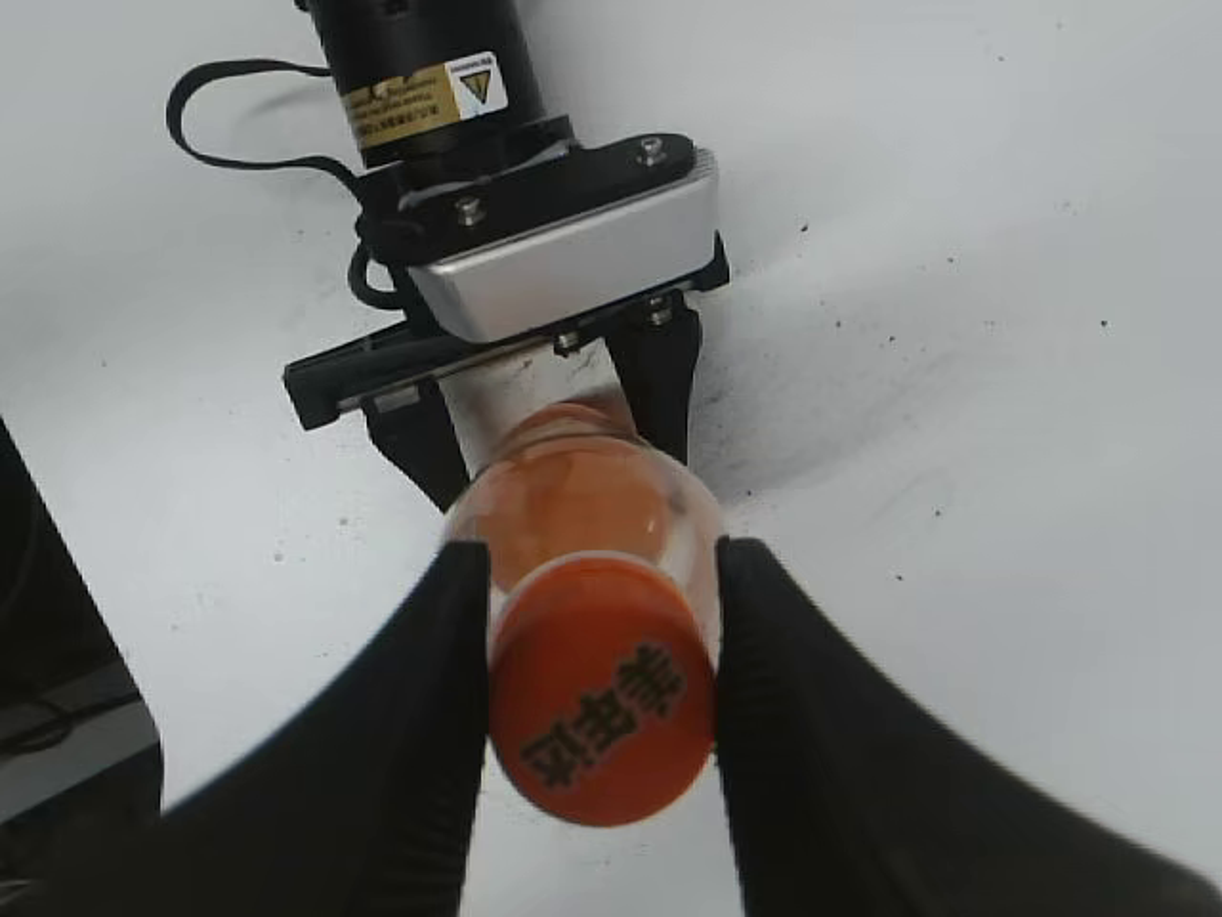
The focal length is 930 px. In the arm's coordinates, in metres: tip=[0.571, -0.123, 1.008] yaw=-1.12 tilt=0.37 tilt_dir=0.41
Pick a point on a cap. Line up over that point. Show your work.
Cap: at (606, 711)
Where the gripper would land: (606, 620)
Offset right in the image ≈ 0.000 m
Offset up in the image ≈ -0.007 m
Image right, in the arm's axes = (cos(yaw), sin(yaw)) = (cos(-1.12), sin(-1.12)) = (0.436, -0.900)
Image up, in the arm's axes = (-sin(yaw), cos(yaw)) = (0.900, 0.436)
Move = offset right × image right + offset up × image up = 0.000 × (0.436, -0.900) + (-0.007) × (0.900, 0.436) = (-0.006, -0.003) m
New position = tip + move = (0.571, -0.123) + (-0.006, -0.003) = (0.565, -0.126) m
Distance to move = √((-0.006)² + (-0.003)²) = 0.007 m
Lined up already (within 0.02 m)? 0.007 < 0.02, so yes
